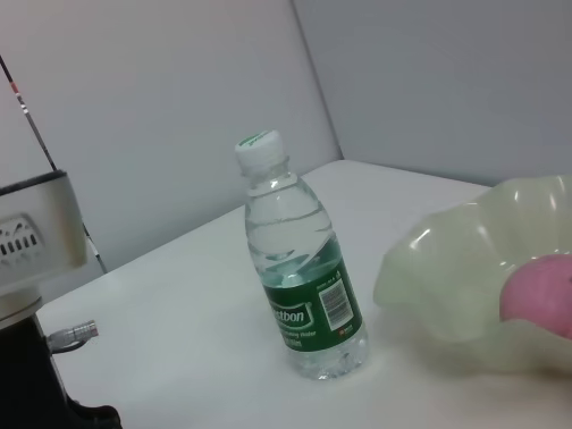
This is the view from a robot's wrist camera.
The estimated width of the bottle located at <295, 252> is 5.7 centimeters.
